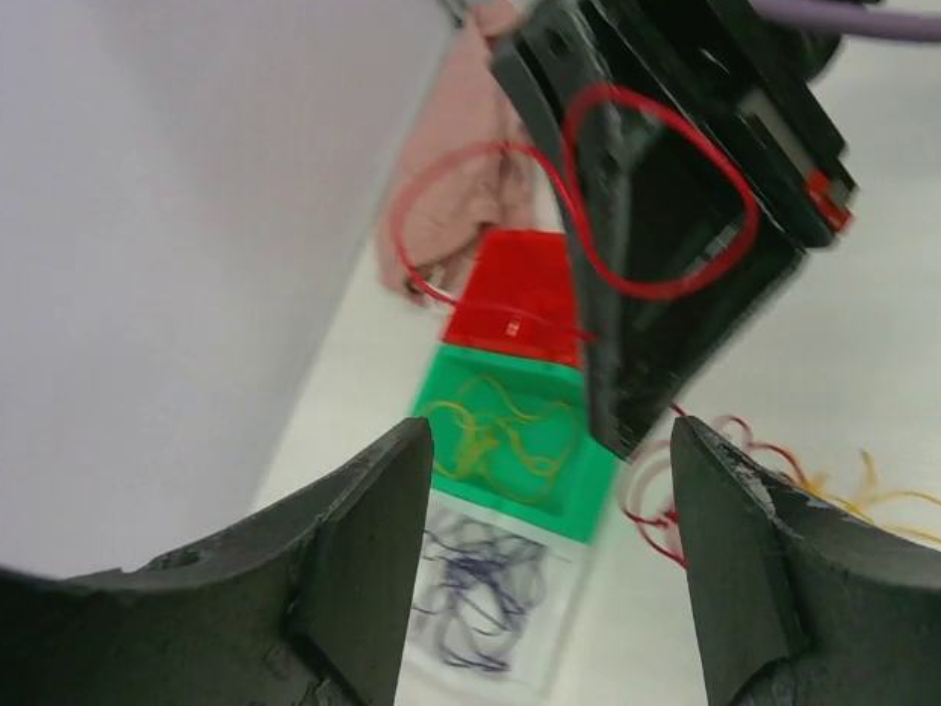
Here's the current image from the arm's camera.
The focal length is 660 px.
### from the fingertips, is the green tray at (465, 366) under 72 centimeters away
yep

